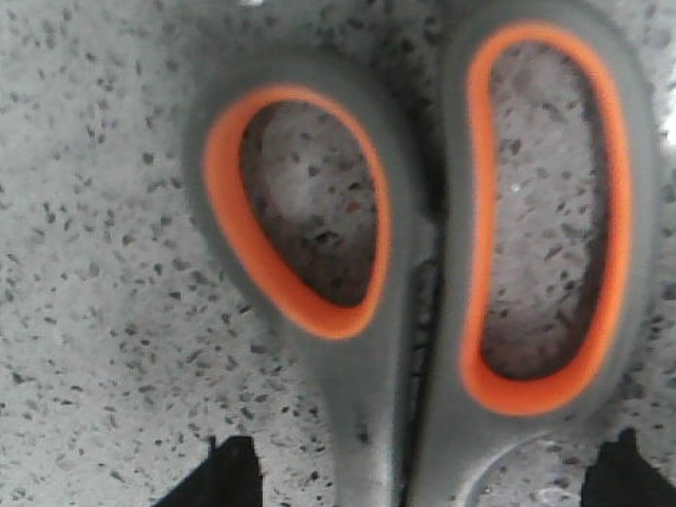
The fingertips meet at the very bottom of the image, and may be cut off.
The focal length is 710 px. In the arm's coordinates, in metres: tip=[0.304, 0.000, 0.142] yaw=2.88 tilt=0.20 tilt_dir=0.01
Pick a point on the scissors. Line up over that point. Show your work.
Scissors: at (408, 477)
Where the gripper would land: (440, 435)
Gap right in the picture ~ -0.006 m
Gap up in the picture ~ -0.012 m
Picture right, in the arm's axes = (cos(yaw), sin(yaw)) = (cos(2.88), sin(2.88)) = (-0.966, 0.259)
Picture up, in the arm's axes = (-sin(yaw), cos(yaw)) = (-0.259, -0.966)
Move = gap right * picture right + gap up * picture up = -0.006 * (-0.966, 0.259) + (-0.012) * (-0.259, -0.966) = (0.009, 0.010) m
Target = tip + move = (0.304, 0.000) + (0.009, 0.010) = (0.313, 0.010) m
Length of the move = sqrt(0.009**2 + 0.010**2) = 0.013 m
Already lined up (within 0.02 m)? 0.013 < 0.02, so yes
